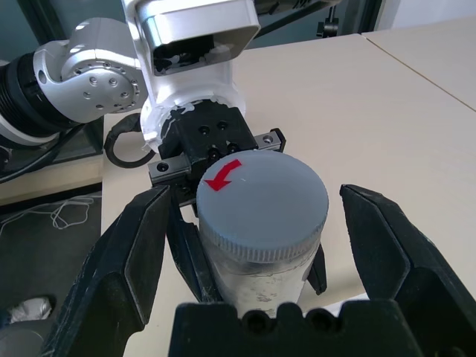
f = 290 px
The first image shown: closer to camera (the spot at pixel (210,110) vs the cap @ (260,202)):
The cap @ (260,202)
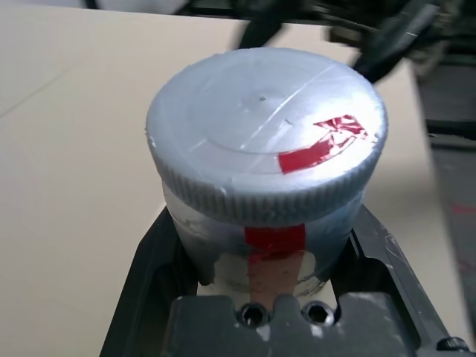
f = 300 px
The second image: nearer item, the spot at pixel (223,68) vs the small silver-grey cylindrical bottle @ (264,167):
The small silver-grey cylindrical bottle @ (264,167)
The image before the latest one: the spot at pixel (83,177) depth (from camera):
144 cm
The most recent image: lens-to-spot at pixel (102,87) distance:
45 cm
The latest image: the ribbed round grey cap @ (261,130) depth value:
6 cm
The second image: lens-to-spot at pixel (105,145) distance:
36 cm
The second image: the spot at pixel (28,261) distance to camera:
25 cm
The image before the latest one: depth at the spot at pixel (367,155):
42 cm
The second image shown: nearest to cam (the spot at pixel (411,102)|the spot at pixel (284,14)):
The spot at pixel (284,14)
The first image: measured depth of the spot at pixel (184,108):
18 cm
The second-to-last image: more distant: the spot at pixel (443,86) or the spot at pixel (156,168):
The spot at pixel (443,86)
